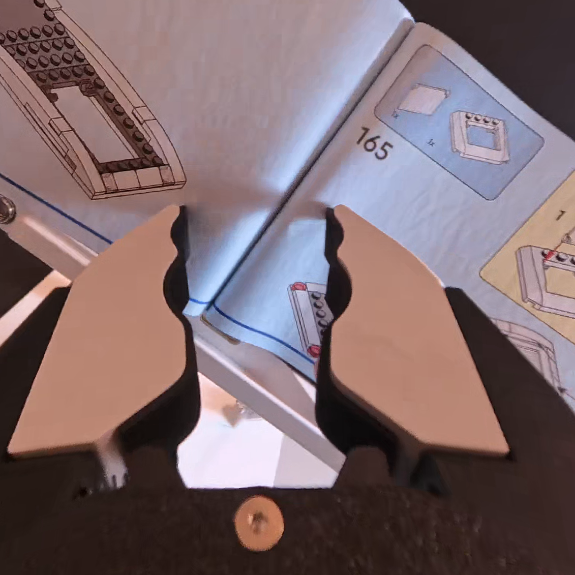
How far does the camera sit from the surface at [363, 38] in mm?
Answer:
The camera is 119 millimetres from the surface at [363, 38].
Estimate depth: the surface at [534, 105]. Answer in mm.
Answer:
The camera is 126 millimetres from the surface at [534, 105].
Of the surface at [174, 116] and the surface at [527, 428], is the latter farther from the camera?
Answer:
No
How far is the surface at [174, 116] to the surface at [527, 428] in mm?
Answer:
approx 126 millimetres
What is the true 3D distance from the surface at [449, 87] to the surface at [534, 105] in mm?
Answer:
~27 millimetres
Am I right that the surface at [116, 312] is closer to the camera than the surface at [449, 87], or not?
Answer:
Yes
